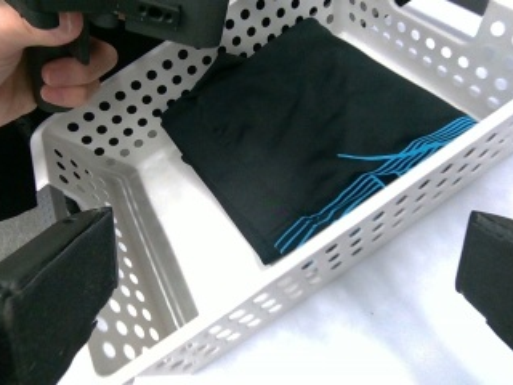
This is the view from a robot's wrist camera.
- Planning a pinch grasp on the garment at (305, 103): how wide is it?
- 168 millimetres.
